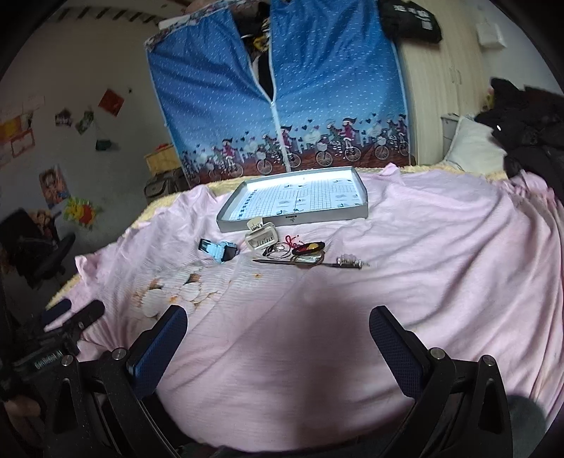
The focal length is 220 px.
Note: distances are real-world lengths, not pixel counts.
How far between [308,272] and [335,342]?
0.11m

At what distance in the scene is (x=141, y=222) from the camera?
675 mm

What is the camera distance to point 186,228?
20.47 inches

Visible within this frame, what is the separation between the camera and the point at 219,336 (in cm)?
24.6

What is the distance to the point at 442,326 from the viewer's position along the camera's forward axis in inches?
6.87

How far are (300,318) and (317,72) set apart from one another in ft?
4.05

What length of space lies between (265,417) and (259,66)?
1.44 metres

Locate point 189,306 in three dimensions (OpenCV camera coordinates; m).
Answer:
(-0.132, 0.090, 0.291)

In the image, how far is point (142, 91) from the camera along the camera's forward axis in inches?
73.87

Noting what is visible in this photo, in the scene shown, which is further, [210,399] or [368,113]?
[368,113]

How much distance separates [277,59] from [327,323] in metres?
1.31

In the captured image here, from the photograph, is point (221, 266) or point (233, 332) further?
point (221, 266)

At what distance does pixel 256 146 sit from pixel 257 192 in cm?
71.4

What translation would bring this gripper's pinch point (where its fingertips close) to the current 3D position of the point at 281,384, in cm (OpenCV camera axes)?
(0.2, 10.7, 6.1)

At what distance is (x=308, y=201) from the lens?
531 millimetres

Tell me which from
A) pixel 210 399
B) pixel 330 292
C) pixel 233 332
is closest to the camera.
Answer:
pixel 210 399

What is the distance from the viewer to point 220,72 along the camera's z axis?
3.118 ft

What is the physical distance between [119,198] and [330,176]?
237.6cm

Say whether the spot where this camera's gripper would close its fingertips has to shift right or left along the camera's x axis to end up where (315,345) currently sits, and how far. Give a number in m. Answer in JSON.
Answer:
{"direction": "right", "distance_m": 0.039}

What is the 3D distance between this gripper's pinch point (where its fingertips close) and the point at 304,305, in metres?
0.14

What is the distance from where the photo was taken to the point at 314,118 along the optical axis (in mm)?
1035

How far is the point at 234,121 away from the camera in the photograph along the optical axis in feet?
3.71

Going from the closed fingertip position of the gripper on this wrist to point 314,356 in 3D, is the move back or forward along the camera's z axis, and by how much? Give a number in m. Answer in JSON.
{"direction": "forward", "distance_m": 0.079}

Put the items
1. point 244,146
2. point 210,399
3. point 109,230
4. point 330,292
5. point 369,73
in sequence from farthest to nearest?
point 109,230
point 244,146
point 369,73
point 330,292
point 210,399

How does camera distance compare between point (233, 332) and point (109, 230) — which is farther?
point (109, 230)

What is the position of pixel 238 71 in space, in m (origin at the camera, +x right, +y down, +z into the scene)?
(-0.233, -1.005, 0.934)

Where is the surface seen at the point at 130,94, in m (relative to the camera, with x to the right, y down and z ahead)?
(-1.947, -1.982, 1.795)
